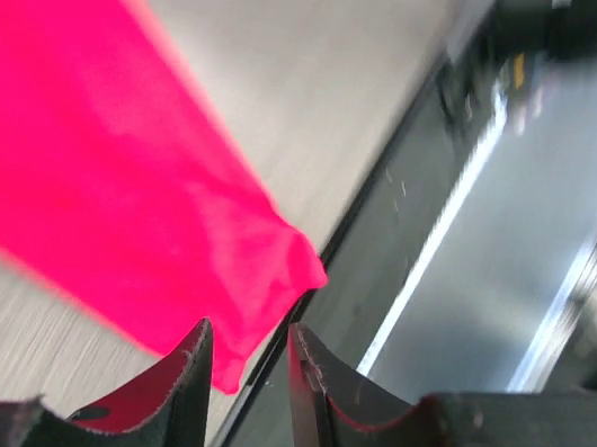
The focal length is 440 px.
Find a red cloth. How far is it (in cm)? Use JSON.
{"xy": [56, 135], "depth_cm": 25.9}
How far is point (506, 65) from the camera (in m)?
0.45
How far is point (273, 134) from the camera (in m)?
0.35
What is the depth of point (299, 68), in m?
0.35
